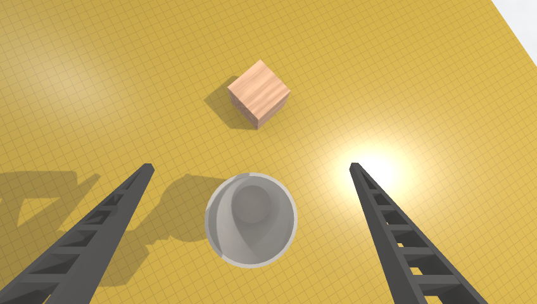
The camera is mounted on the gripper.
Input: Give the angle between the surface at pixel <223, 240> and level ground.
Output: Around 83 deg.
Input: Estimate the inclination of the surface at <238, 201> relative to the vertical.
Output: Around 89 deg.
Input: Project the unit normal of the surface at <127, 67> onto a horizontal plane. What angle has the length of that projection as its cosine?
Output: Around 90 deg.
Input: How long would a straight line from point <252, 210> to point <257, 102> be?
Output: Around 133mm.
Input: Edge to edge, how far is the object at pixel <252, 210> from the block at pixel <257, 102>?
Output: Around 64mm.
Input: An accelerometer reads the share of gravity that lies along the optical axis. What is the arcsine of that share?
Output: Around 82 deg.
